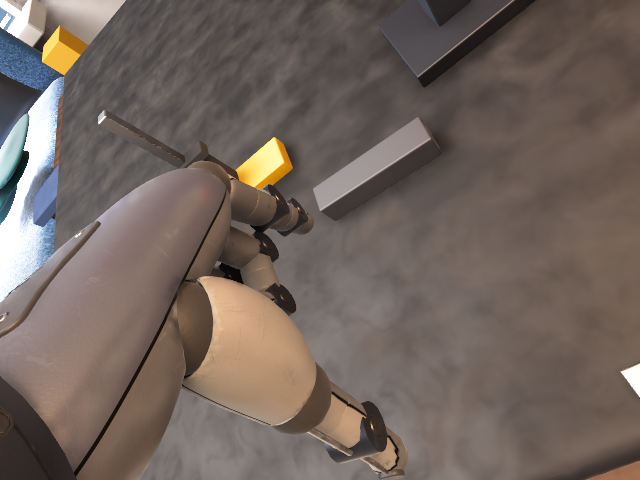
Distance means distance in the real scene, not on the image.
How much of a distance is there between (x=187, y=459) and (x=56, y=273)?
41.0 cm

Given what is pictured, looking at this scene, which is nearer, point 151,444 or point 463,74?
point 151,444

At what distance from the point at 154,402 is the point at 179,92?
2.337 feet

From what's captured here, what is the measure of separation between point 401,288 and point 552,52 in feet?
0.756

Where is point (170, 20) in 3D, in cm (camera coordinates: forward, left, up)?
(82.4, 29.4, 43.1)

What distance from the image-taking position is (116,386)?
0.073 metres

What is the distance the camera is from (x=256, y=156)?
496mm

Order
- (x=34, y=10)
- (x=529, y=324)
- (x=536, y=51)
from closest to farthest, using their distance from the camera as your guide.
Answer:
(x=529, y=324) → (x=536, y=51) → (x=34, y=10)

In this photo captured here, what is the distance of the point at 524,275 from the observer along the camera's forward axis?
30.1 centimetres

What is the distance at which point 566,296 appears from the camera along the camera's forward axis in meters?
0.282

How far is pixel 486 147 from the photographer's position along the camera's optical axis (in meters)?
0.351

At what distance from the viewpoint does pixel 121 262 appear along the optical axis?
0.292ft

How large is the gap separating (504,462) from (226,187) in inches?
10.10

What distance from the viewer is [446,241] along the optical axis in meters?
0.344

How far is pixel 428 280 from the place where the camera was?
0.342 m

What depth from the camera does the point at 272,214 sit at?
0.176m

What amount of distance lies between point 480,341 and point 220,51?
1.932 feet

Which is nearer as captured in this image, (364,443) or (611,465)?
(364,443)

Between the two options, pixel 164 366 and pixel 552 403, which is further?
pixel 552 403

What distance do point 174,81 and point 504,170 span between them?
600 millimetres

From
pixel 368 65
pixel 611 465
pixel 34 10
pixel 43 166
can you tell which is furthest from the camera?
pixel 34 10

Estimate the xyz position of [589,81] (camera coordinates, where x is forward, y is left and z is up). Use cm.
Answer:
(32.0, -20.5, 12.1)

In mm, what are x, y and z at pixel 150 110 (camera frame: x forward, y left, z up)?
(743, 300, 229)
